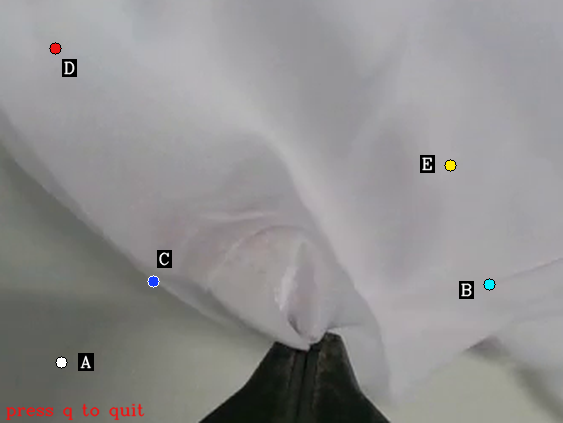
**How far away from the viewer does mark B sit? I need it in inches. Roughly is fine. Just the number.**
11

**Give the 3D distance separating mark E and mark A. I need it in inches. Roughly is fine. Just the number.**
6

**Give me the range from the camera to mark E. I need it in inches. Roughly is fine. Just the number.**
10

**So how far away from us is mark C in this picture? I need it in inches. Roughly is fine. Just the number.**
9

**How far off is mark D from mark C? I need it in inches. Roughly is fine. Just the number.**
3

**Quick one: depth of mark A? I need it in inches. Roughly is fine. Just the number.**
9

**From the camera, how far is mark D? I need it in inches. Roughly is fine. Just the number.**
8

